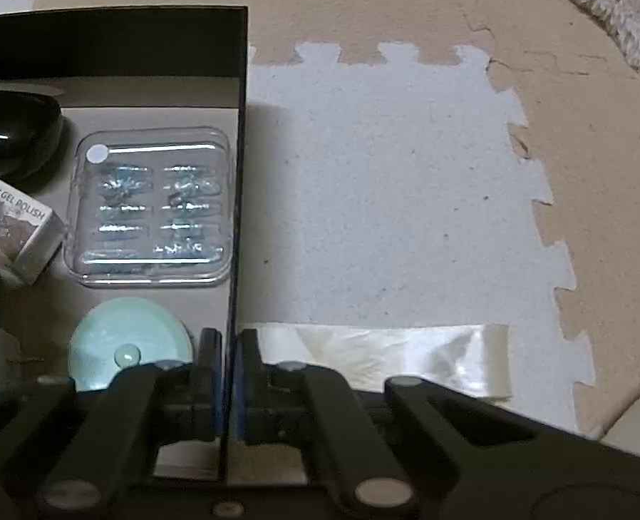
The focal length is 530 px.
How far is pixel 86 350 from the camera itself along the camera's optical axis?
0.193 m

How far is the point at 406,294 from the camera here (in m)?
0.237

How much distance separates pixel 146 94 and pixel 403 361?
172 mm

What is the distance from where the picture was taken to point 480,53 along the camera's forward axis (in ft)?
0.977

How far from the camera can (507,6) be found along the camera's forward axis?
0.319 metres

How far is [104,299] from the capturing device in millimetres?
214

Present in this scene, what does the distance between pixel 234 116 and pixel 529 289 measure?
0.547ft

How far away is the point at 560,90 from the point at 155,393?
30.3 centimetres

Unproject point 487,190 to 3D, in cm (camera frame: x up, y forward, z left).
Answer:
(3.4, 26.3, -8.7)

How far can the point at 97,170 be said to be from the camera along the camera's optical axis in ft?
0.755

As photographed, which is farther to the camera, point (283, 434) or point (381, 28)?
point (381, 28)

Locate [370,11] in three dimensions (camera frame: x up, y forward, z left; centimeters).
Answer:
(15.0, 29.9, -3.5)

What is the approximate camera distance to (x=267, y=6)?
0.953ft

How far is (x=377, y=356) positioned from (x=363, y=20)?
197mm

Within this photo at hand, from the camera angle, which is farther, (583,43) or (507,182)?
(583,43)

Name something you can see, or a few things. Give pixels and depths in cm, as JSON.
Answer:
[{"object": "nearly full black box", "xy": [49, 29], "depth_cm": 19.6}]

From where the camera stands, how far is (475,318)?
23.7 centimetres
